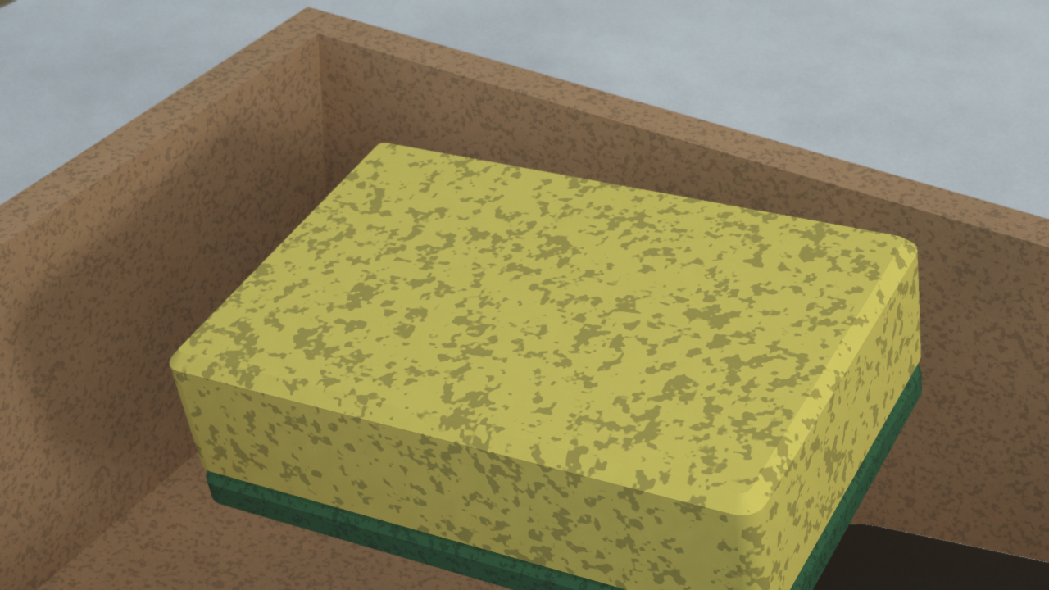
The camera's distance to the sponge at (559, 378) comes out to 283 mm.
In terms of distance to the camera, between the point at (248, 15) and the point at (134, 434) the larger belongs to the point at (248, 15).
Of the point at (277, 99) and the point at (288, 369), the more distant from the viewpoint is the point at (277, 99).
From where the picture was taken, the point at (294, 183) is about 401 mm away.
